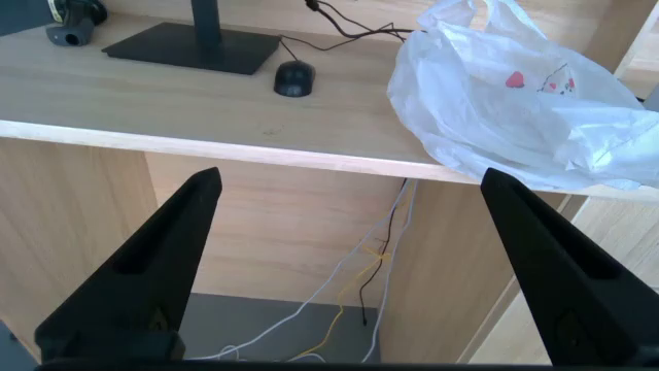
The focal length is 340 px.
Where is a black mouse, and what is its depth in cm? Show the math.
Position in the image: (293, 76)
Edges: (275, 79), (313, 79)
Size in pixels = 313 − 275 = 38 px
Real size ≈ 4.7 cm
Distance = focal length × real size ÷ size in pixels = 340 × 4.7 ÷ 38 = 42.1 cm
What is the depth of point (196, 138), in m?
0.311
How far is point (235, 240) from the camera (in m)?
1.041
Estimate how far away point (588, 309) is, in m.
0.076
